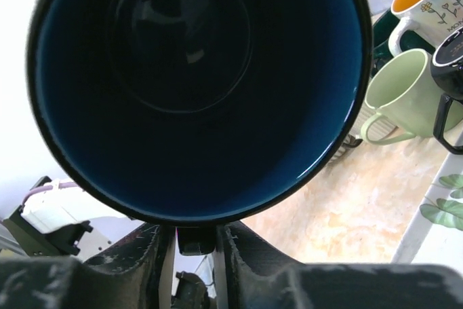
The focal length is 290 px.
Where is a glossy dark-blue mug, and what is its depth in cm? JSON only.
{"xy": [197, 91], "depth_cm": 14.7}
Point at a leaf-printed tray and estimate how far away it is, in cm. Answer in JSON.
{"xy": [447, 234], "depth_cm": 30.6}
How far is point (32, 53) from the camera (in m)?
0.070
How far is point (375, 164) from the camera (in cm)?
45.9
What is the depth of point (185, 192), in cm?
11.1
